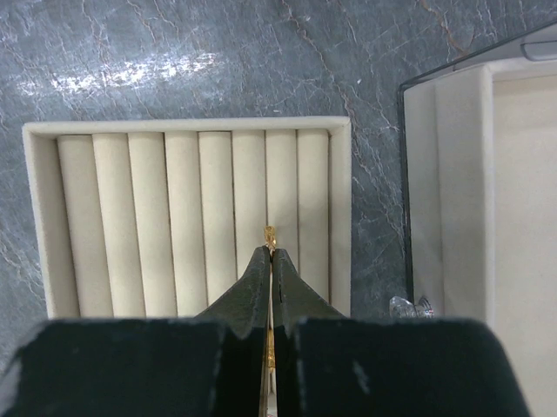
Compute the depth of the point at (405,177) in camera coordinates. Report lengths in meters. Roughly 0.183m from the viewpoint.
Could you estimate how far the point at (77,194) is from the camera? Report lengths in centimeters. 15.0cm from the camera.
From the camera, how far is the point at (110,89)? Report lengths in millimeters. The camera is 159mm from the point at (110,89).
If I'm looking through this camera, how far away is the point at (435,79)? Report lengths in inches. Close to 5.6in.
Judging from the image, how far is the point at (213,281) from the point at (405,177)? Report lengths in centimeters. Estimated: 11.4cm.
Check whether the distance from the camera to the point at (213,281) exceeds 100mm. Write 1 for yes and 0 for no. 1
